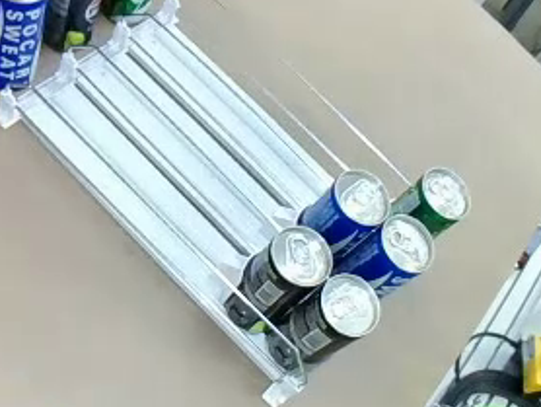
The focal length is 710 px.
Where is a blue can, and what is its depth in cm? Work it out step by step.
Location: (347, 213)
Opposite edges: (323, 234), (379, 181)
Apparent size = √((379 - 323)² + (234 - 181)²) = 77 px
Actual size ≈ 6.5 cm
Depth = focal length × actual size / apparent size = 710 × 6.5 / 77 = 59.9 cm
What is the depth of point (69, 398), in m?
0.564
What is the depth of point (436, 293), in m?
0.734
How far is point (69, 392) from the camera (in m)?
0.566
